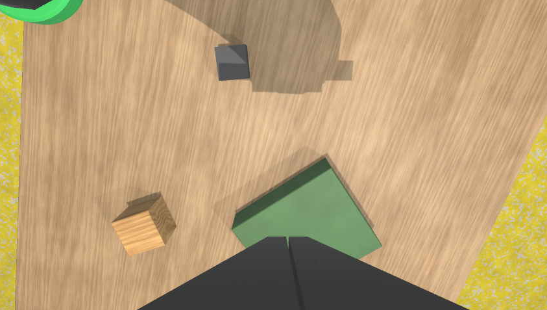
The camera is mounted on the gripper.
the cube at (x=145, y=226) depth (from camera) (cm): 30
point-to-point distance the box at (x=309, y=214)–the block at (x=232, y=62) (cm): 16
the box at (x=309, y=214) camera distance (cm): 30
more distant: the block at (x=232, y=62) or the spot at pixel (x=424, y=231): spot at pixel (x=424, y=231)
